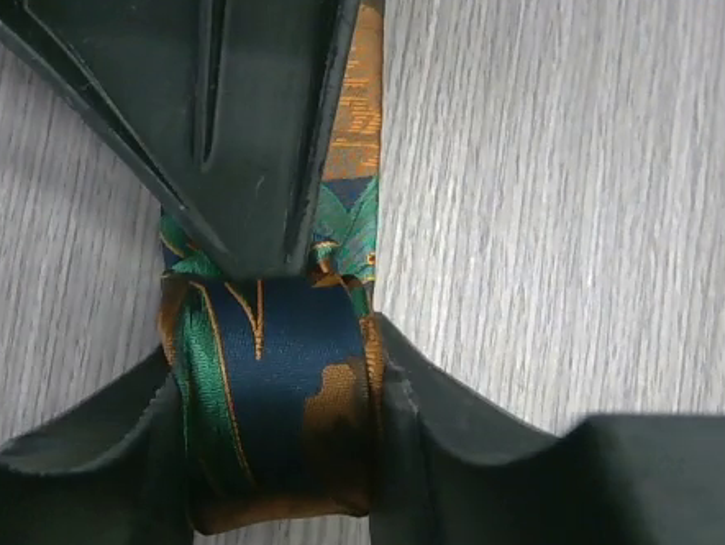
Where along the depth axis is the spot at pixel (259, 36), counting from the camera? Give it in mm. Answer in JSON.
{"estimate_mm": 108}
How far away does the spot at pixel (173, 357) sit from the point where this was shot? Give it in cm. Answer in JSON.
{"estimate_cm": 10.8}
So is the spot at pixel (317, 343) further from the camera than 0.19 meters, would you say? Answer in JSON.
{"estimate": false}
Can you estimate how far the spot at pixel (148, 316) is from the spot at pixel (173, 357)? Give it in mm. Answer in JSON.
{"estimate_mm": 45}
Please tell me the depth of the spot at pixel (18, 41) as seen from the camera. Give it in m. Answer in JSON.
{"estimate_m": 0.098}
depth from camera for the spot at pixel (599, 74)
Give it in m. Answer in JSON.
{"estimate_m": 0.171}
